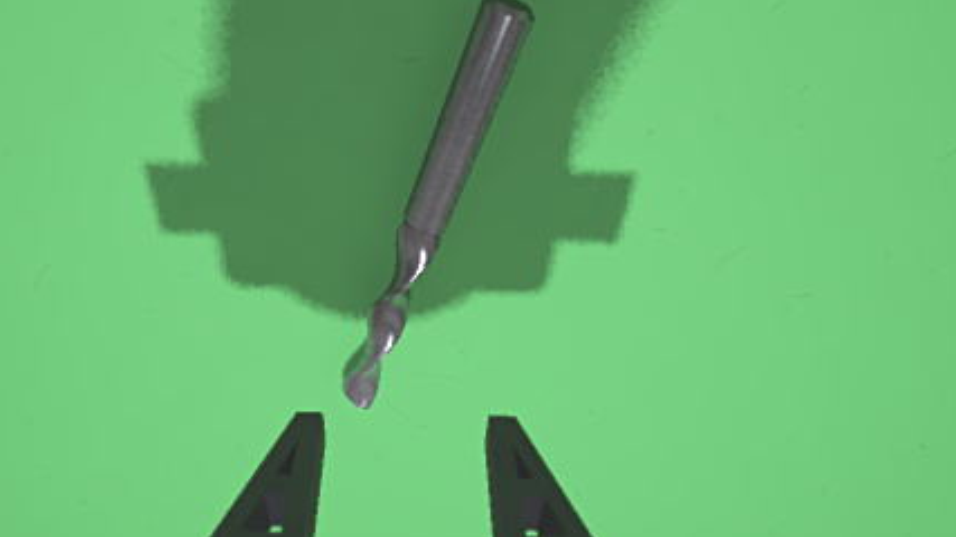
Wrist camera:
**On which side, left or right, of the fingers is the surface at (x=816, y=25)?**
right

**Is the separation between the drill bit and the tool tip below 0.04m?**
no

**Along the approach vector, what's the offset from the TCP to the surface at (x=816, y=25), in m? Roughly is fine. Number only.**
0.08

